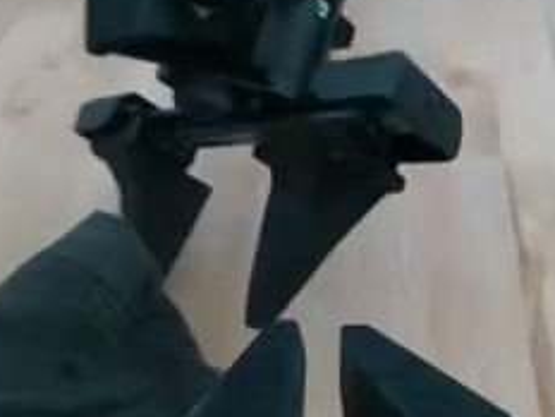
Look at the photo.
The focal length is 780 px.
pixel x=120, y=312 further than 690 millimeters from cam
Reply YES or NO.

NO

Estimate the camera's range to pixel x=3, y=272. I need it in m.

Maybe 0.37 meters.

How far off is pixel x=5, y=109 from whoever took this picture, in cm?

Maybe 46 centimeters.

